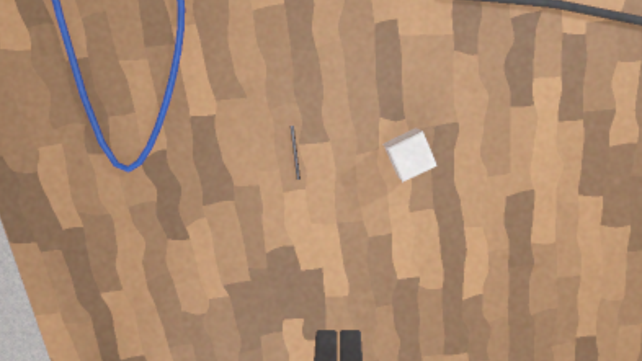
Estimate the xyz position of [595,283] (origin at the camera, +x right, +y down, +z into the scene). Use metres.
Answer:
(0.252, 0.095, 0.399)

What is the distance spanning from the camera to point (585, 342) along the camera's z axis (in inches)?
16.21

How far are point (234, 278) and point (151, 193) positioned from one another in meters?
0.100

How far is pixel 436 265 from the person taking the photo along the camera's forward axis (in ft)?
1.297

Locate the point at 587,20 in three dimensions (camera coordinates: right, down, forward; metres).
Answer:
(0.205, -0.122, 0.354)

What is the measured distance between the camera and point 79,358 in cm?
41.3

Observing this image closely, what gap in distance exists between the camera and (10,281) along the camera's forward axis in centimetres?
136.1

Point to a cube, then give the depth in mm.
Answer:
(410, 154), 346 mm

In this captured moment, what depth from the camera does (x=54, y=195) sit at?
38.2 centimetres

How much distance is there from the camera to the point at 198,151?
14.74 inches

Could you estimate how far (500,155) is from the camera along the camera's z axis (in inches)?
14.78

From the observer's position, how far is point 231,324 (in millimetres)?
406
